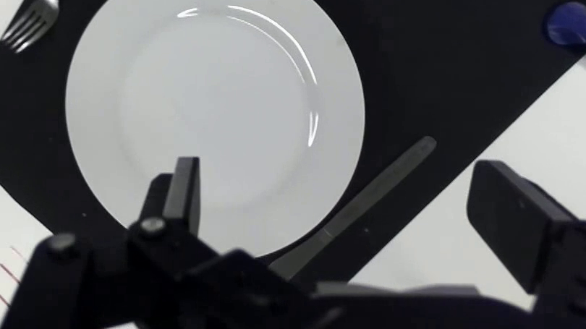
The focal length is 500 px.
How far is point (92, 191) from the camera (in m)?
0.45
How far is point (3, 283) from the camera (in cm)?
49.8
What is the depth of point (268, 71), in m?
0.39
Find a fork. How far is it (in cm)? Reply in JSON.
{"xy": [32, 25], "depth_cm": 43.4}
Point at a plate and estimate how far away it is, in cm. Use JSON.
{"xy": [215, 74], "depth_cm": 40.2}
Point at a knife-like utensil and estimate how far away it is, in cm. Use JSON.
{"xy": [296, 258], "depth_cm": 41.8}
